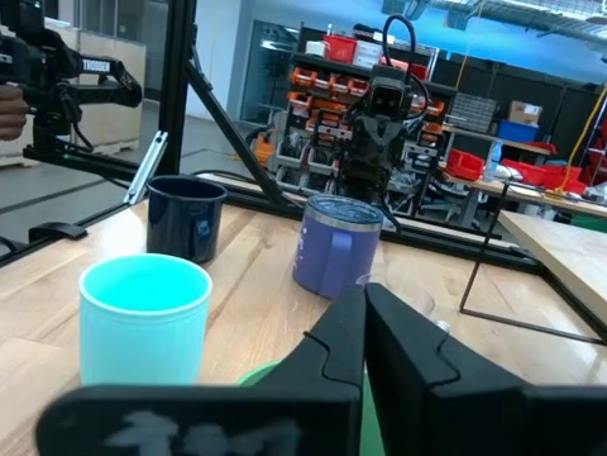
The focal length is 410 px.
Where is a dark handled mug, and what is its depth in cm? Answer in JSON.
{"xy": [189, 203], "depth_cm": 47.3}
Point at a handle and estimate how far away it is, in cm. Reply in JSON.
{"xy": [335, 272], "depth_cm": 46.9}
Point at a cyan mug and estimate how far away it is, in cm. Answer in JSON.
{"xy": [144, 290], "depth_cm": 32.1}
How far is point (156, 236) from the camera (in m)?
0.49
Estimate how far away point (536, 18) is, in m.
4.38
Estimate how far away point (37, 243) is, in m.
0.48
